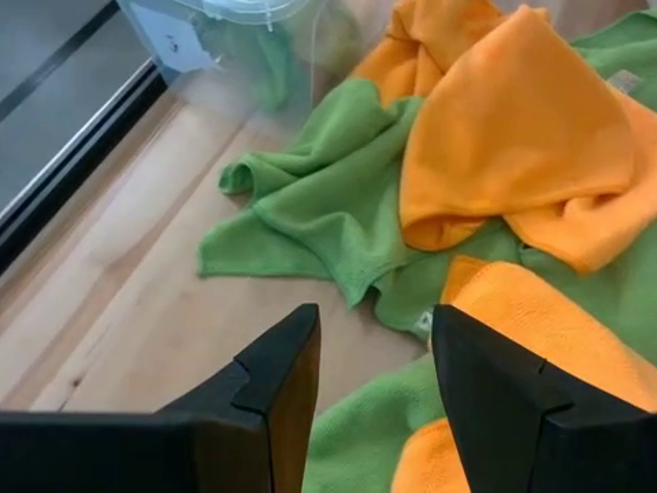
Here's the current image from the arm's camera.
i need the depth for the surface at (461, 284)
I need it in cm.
32.4 centimetres.
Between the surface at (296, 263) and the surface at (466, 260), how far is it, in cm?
12.9 centimetres.
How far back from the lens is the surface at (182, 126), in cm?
41.9 centimetres.
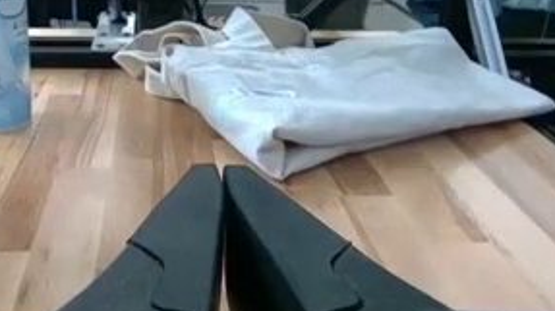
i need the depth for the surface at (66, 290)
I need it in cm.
36.7 centimetres.
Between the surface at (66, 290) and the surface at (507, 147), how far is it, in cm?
41.9 centimetres.
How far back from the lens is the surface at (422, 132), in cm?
60.6 centimetres.
